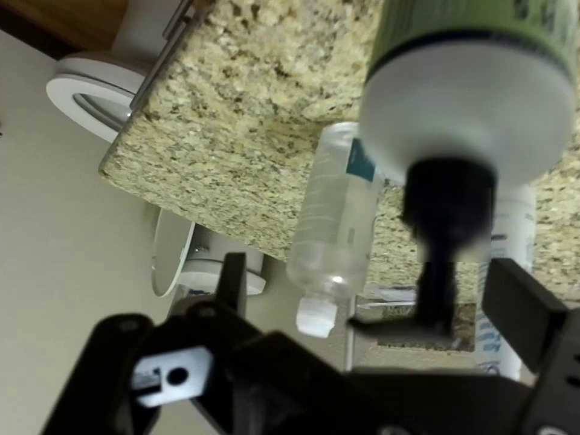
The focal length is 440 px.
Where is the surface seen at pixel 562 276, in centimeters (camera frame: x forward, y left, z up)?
(51.5, -31.6, -6.8)

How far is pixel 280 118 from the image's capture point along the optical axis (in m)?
0.371

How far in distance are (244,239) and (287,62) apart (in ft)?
1.372

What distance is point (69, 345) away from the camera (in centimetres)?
146.6

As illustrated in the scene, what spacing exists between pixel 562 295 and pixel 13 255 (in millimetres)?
1447

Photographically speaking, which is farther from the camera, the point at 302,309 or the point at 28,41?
the point at 28,41

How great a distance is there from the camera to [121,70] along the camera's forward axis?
3.707 ft

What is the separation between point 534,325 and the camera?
13.1 centimetres

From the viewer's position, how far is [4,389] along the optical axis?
1.329m

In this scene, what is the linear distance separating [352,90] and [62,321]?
4.773ft

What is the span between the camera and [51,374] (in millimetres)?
1421

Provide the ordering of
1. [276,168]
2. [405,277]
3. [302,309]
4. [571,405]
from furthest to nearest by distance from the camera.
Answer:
[405,277]
[276,168]
[302,309]
[571,405]

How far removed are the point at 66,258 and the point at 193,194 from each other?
1111 millimetres

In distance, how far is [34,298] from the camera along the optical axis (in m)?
1.403

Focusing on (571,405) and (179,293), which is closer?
(571,405)

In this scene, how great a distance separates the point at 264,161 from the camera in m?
0.443

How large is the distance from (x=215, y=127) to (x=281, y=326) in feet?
2.722

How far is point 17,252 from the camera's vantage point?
54.32 inches

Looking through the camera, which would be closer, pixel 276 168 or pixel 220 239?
pixel 276 168

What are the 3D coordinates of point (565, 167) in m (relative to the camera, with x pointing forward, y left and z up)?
(0.337, -0.208, 0.038)

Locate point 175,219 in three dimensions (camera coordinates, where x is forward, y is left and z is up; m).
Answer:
(1.393, 0.360, -0.005)

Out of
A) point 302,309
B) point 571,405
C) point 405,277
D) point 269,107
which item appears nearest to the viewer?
point 571,405

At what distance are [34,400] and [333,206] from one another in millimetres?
1473
